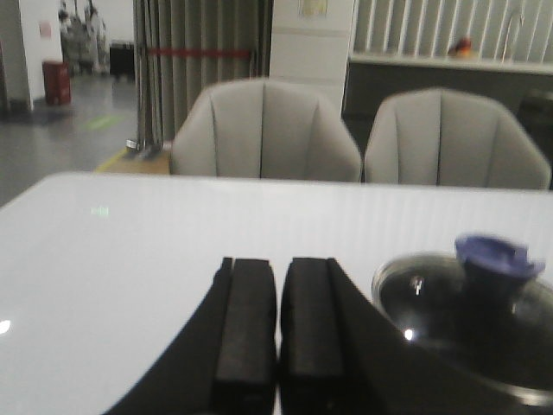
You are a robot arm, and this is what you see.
(1) If you stretched a string from the spot at pixel (480, 125) straight to the spot at pixel (71, 241), how long would it be in inches? Tell me briefly.
Solution: approx 41.2 in
(2) Between the spot at pixel (71, 241) and the spot at pixel (224, 93), which is nearer the lens? Tell me briefly.
Solution: The spot at pixel (71, 241).
(3) Compute the depth of the spot at pixel (400, 364) in camera coordinates. Give it in inches. Tell me briefly.
Solution: Estimated at 2.7 in.
(4) What's the z-distance of the spot at pixel (136, 225) from the camera in inches? Tell me briefly.
Solution: It's 25.3 in away.
(5) Guess how far the spot at pixel (480, 125) is from the lens. Give it in inches. Tell me briefly.
Solution: Its depth is about 45.8 in.
(6) Which is the more distant of the spot at pixel (503, 222) and the spot at pixel (214, 397)? Tell me briefly.
Solution: The spot at pixel (503, 222), it's more distant.
(7) I need the actual distance from the spot at pixel (136, 225) to the spot at pixel (400, 364), not the on-screen one. Give it in inches. Tell me briefly.
Solution: Around 24.4 in.
